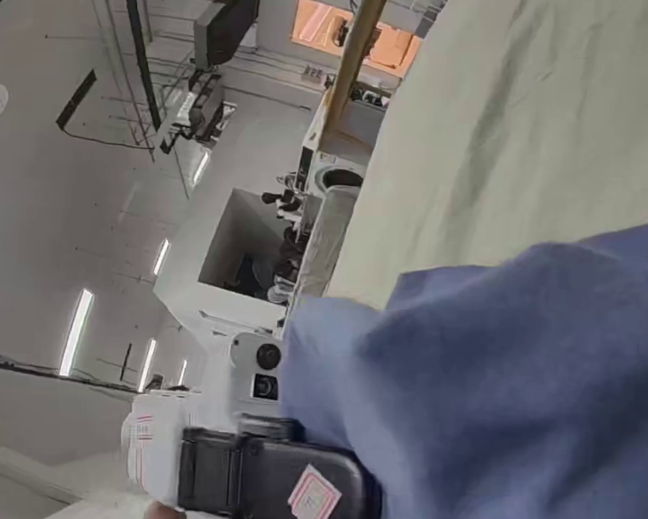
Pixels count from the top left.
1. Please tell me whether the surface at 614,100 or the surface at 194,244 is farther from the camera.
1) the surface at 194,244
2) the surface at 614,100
1
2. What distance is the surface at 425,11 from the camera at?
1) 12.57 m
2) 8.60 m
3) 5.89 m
3
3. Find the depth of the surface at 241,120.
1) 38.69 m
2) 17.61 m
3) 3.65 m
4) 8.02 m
4
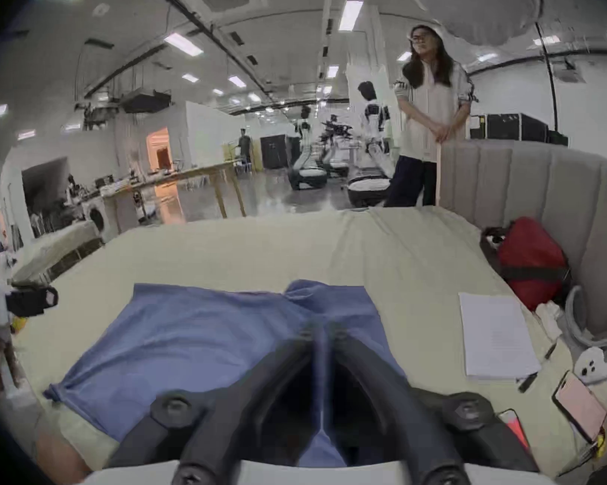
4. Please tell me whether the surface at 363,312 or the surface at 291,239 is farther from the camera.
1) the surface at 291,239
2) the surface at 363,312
1
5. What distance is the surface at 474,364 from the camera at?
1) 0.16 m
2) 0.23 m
2
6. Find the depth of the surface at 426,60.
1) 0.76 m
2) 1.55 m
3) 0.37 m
1
